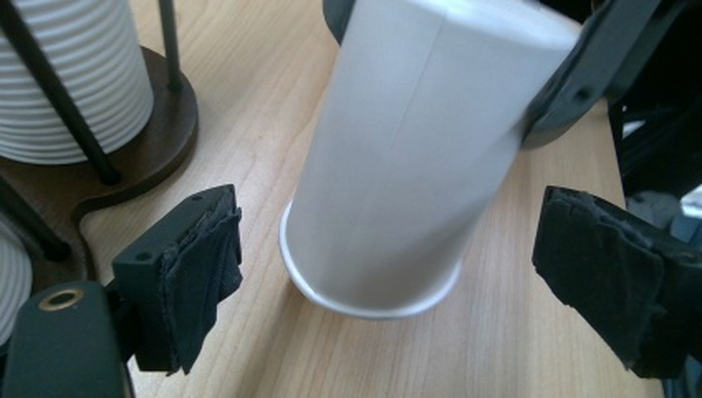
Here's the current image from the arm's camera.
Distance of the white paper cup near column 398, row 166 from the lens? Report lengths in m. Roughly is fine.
0.09 m
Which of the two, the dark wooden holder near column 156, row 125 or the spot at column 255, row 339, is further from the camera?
the dark wooden holder near column 156, row 125
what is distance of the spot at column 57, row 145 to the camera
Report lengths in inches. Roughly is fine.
6 in
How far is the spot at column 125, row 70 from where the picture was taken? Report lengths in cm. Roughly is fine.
15 cm
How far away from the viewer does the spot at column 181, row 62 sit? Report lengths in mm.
225 mm
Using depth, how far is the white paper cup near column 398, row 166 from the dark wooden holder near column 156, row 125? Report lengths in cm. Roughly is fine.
15 cm
